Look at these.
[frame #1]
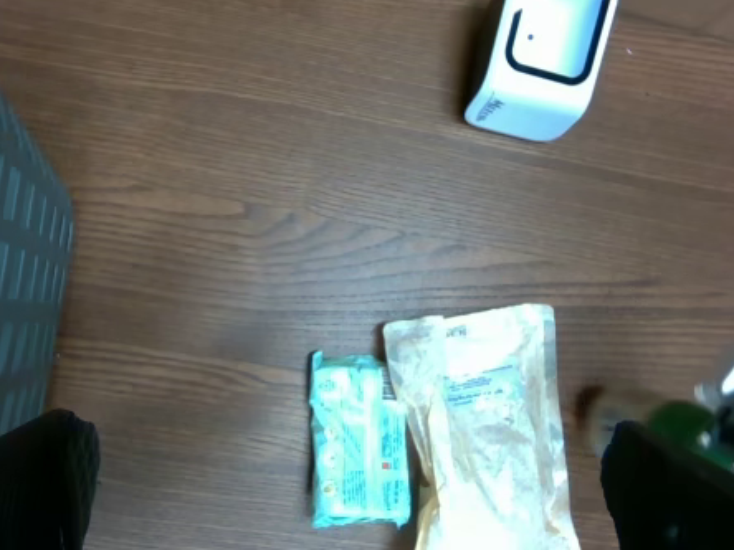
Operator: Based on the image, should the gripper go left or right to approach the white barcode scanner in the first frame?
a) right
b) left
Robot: a
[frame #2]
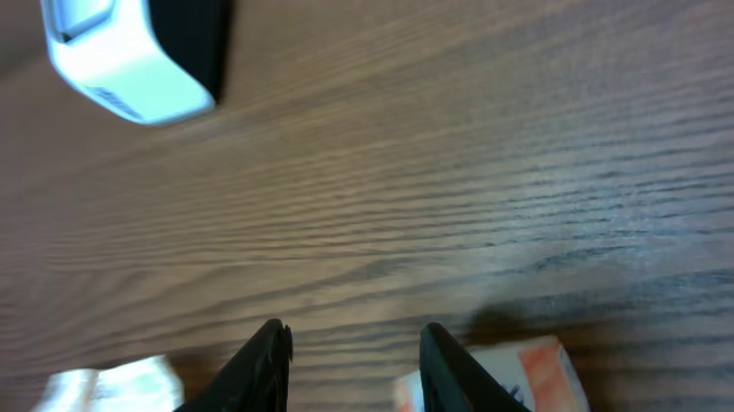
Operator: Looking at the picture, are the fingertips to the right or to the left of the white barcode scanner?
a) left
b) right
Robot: b
